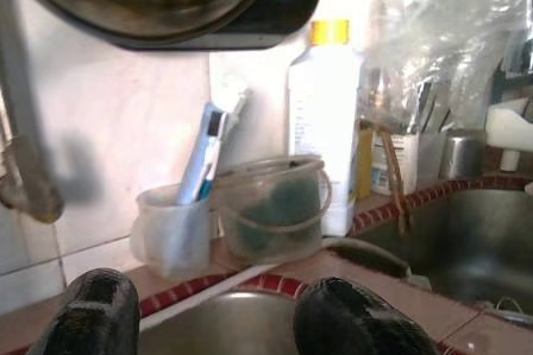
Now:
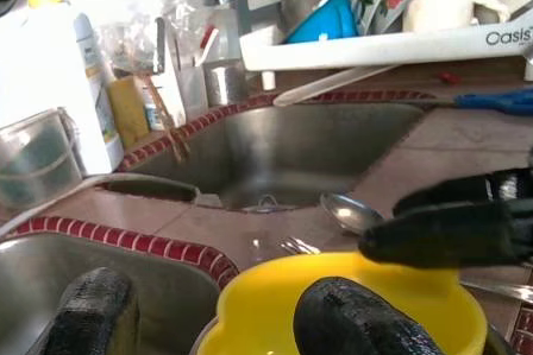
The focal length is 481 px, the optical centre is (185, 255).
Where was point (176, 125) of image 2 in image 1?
[405, 192]
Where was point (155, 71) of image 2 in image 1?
[407, 132]
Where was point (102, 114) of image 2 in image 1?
[354, 172]
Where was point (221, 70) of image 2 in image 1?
[461, 140]
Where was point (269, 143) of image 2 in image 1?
[497, 230]
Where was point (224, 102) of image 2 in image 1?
[452, 175]
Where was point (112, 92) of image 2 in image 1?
hidden
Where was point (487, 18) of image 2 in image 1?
out of view
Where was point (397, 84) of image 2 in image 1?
out of view
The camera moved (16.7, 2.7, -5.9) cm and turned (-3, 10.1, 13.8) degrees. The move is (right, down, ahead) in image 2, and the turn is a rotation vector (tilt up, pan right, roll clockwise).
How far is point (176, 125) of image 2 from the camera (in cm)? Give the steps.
Same point in image 1: (405, 192)
Lens distortion: small
Without the rotation = (405, 192) rotated by (3, -10.1, -13.8) degrees = (289, 132)
Shift in x = 289 - 176 = 113 px
Pixels from centre = 289 - 185 = 104 px
Depth = (focal length * move right - pixels from centre * move ahead) / shift = (481 * 16.7 - 104 * (-5.9)) / 113 = (8032.7 - (-613.6)) / 113 = 8646.3 / 113 = 76.5 cm
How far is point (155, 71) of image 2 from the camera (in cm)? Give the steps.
Same point in image 1: (407, 132)
Lens distortion: small
Without the rotation = (407, 132) rotated by (3, -10.1, -13.8) degrees = (278, 75)
Shift in x = 278 - 155 = 123 px
Pixels from centre = 278 - 185 = 93 px
Depth = (focal length * move right - pixels from centre * move ahead) / shift = (481 * 16.7 - 93 * (-5.9)) / 123 = (8032.7 - (-548.7)) / 123 = 8581.4 / 123 = 69.8 cm
